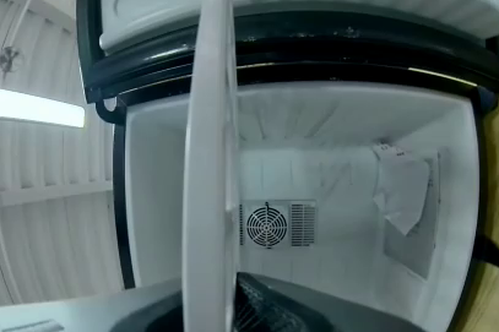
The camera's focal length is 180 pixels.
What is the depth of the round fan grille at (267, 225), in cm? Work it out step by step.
True span ≈ 5.8 cm
Edges: (251, 239), (282, 213)
Apparent span = √((282 - 251)² + (239 - 213)²) = 40 px
Distance from the camera = focal length · true span / apparent span = 180 · 5.8 / 40 = 26.1 cm
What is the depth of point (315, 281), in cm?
23.6
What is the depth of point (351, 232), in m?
0.236
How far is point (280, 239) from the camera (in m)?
0.250
